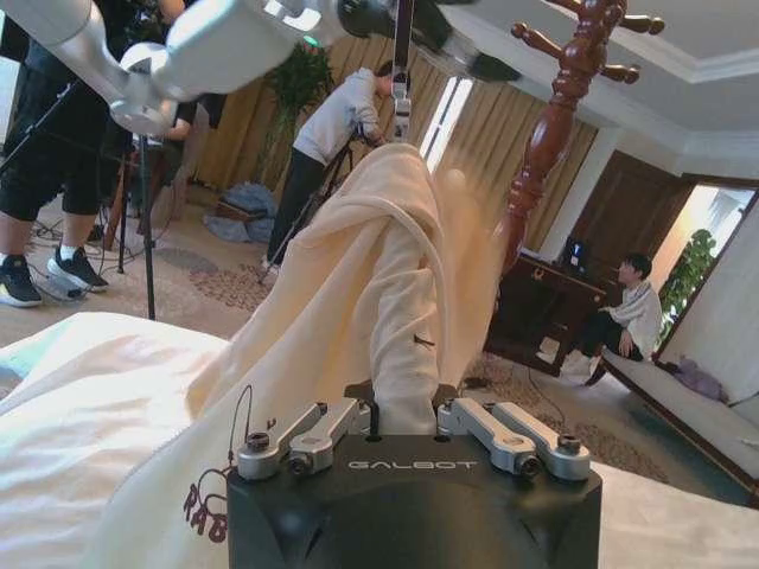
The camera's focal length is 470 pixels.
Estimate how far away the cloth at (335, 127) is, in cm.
306.3
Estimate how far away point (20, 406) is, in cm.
55.9
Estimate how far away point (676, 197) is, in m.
4.537
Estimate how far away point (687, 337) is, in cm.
403.9
